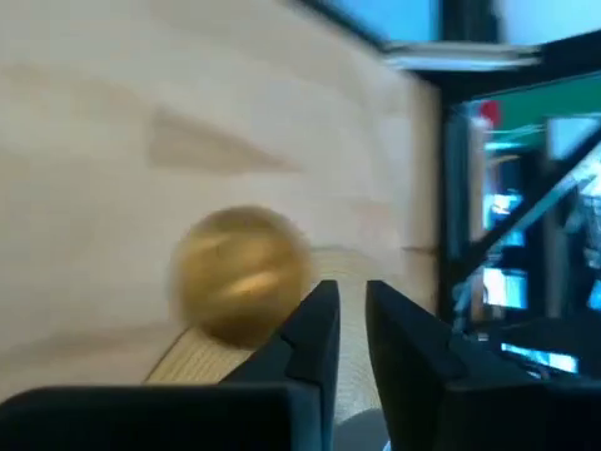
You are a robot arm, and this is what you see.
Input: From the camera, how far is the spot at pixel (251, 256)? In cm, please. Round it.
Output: It's roughly 26cm from the lens.
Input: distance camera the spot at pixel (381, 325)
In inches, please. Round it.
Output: Maybe 3in.
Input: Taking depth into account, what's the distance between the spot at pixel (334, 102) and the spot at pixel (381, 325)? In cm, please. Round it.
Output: Around 28cm.
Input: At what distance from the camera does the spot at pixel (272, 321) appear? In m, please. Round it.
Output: Roughly 0.27m.
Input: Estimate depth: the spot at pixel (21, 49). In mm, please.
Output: Its depth is about 175mm.
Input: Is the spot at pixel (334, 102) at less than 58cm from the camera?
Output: yep
